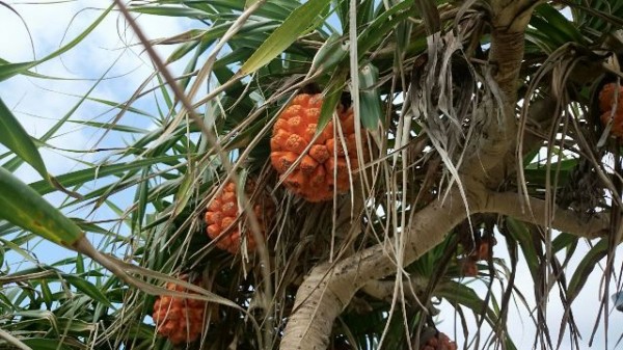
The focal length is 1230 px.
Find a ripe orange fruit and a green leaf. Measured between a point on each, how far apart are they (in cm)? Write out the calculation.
Ripe orange fruit: at (319, 155), depth ≈ 218.9 cm
Green leaf: at (369, 97), depth ≈ 216.5 cm
Offset in the image plane ≈ 13.5 cm
Depth offset = 218.9 - 216.5 = 2.4 cm
Straight-line distance = √(offset in the image plane² + depth offset²) = √(13.5² + 2.4²) = 13.7 cm
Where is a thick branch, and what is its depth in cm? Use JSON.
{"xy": [541, 218], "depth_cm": 241.6}
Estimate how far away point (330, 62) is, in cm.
212.7
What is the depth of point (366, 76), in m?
2.230
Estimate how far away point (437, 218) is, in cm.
236.7
